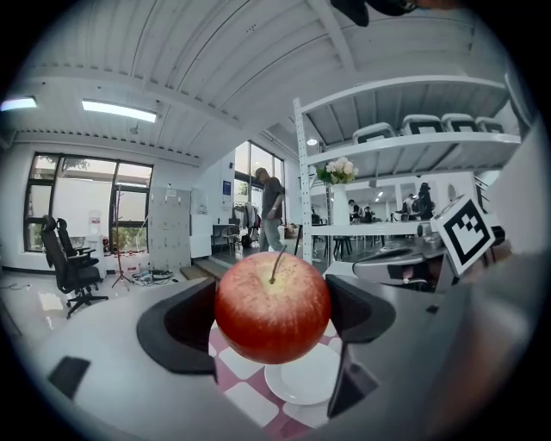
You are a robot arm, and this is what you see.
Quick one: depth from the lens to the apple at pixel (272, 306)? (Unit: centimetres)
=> 6.7
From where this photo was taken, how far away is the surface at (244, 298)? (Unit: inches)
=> 2.7
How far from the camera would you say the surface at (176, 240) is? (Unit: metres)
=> 2.399
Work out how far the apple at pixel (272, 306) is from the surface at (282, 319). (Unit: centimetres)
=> 1.0
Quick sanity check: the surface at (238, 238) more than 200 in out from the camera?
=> No.
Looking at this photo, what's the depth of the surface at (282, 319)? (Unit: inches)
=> 2.5
